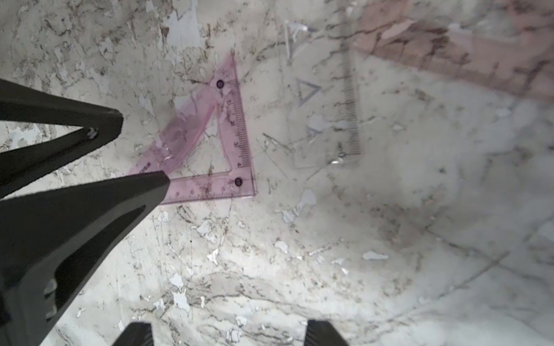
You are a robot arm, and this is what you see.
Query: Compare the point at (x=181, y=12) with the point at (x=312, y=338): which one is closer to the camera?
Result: point at (x=312, y=338)
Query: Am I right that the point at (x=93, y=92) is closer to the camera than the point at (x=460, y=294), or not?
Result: no
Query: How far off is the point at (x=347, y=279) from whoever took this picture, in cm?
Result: 14.9
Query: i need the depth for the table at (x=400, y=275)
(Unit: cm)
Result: 14.2
